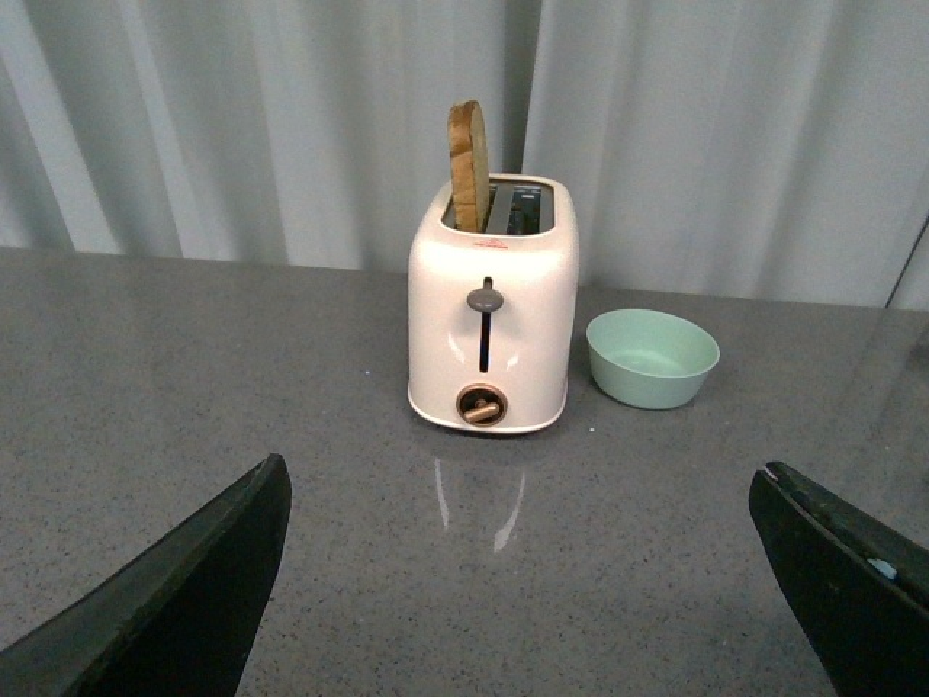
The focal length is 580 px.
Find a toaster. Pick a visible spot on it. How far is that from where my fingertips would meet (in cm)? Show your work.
Where the fingertips would meet: pixel (514, 478), depth ~ 10.2 cm
Toaster: pixel (491, 291), depth ~ 38.8 cm
Forward = object depth - fingertip depth = 38.8 - 10.2 = 28.6 cm
Right of the fingertips ~ 0.9 cm
Down from the fingertips ~ -6.5 cm
Straight-line distance = sqrt(forward**2 + right**2 + down**2) = sqrt(28.6**2 + 0.9**2 + (-6.5)**2) = 29.3 cm
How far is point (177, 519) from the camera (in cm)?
40.1
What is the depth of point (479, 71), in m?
0.594
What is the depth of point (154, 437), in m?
0.474
